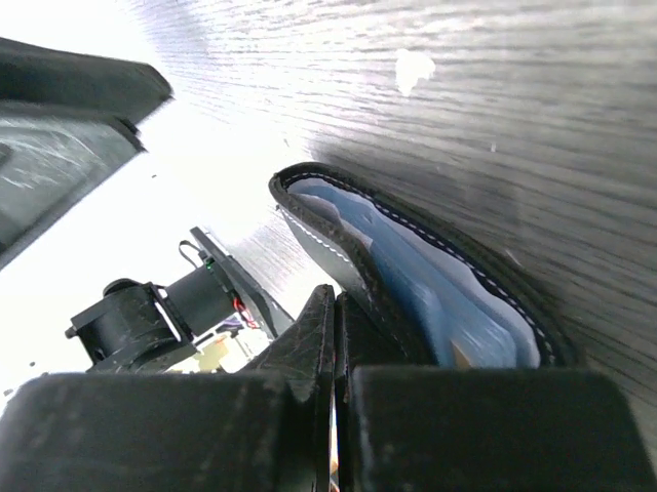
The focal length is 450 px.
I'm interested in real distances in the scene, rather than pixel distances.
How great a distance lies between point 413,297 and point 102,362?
0.39 metres

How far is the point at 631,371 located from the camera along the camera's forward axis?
0.201 feet

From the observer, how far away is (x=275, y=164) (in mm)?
141

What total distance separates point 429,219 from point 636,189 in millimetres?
41

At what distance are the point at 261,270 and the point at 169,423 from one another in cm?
28.8

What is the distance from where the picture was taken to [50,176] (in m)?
0.14

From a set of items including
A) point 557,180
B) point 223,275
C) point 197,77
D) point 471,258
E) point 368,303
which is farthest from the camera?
point 223,275

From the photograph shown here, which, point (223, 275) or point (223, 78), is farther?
point (223, 275)

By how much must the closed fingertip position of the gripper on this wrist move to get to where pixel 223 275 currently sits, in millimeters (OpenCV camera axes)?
(-107, 12, 297)

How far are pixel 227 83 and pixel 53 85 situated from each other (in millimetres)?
69

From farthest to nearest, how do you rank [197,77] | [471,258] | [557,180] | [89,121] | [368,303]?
[197,77], [89,121], [368,303], [471,258], [557,180]

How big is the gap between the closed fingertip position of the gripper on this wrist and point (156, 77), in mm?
101

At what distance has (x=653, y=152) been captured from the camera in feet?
0.13

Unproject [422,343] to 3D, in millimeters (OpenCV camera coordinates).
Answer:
(20, 21, 93)

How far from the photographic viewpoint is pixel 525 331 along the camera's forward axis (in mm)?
70

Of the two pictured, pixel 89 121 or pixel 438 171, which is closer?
pixel 438 171

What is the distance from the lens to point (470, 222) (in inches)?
2.82

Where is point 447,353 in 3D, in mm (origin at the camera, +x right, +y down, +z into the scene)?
(24, 22, 89)

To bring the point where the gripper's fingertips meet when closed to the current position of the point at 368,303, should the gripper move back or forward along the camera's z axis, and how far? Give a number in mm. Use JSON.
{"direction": "back", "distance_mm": 47}

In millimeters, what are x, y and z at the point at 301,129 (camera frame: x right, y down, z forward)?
(-6, -28, 106)

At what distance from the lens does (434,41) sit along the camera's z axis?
2.14 inches

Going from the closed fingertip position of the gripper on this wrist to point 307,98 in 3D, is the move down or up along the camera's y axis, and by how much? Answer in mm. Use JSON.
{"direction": "up", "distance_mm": 48}

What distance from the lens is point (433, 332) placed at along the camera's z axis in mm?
90

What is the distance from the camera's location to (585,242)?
0.177ft

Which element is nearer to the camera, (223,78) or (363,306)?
(363,306)

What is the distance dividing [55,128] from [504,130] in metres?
0.12

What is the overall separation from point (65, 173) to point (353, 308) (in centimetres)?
9.6
